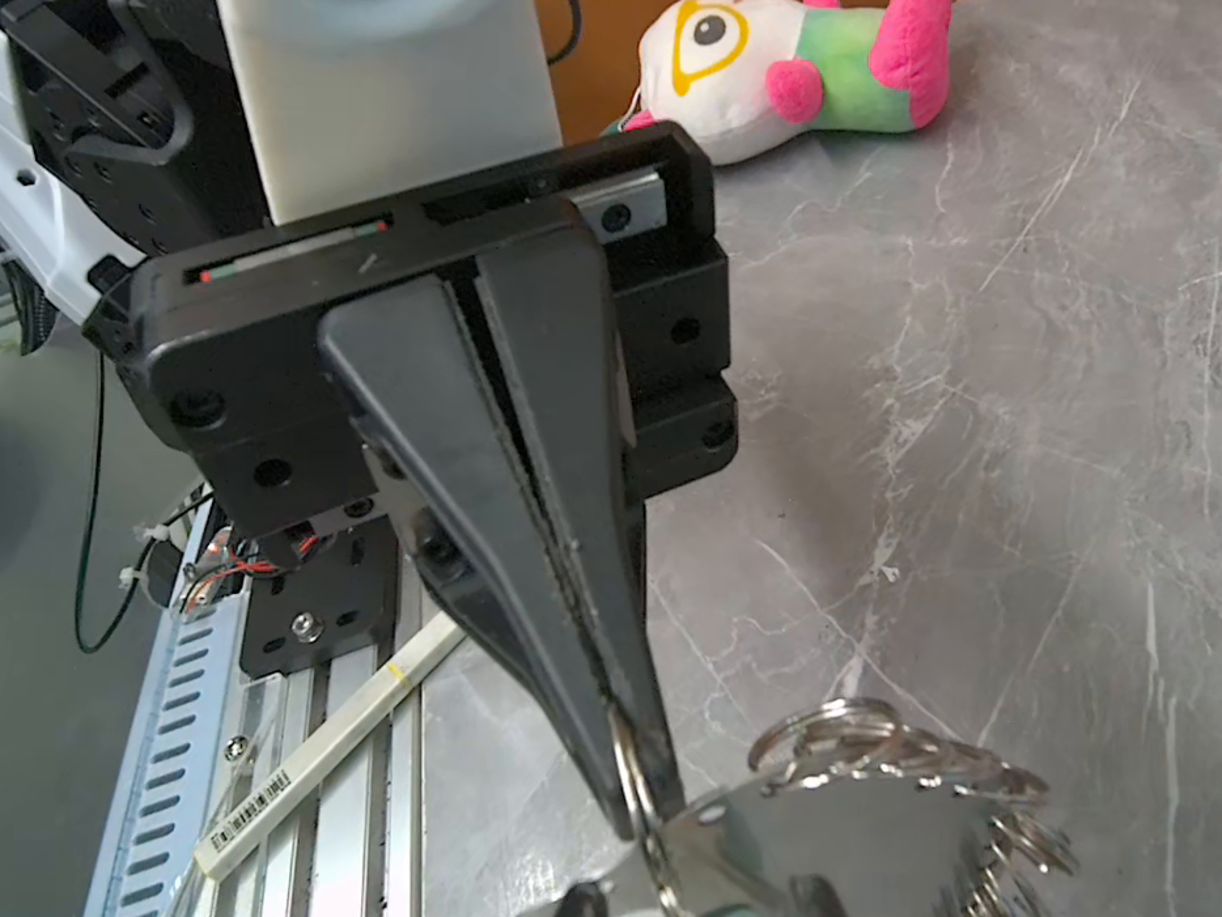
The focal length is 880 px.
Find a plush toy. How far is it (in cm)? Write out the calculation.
Location: (755, 69)
Edge pixels: (636, 97), (948, 34)
Span in pixels = sqrt((948 - 636)**2 + (97 - 34)**2) = 318 px
True span ~ 18.0 cm
Depth = focal length * true span / span in pixels = 880 * 18.0 / 318 = 49.8 cm
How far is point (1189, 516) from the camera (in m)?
0.329
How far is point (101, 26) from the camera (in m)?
0.227
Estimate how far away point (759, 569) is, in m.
0.362
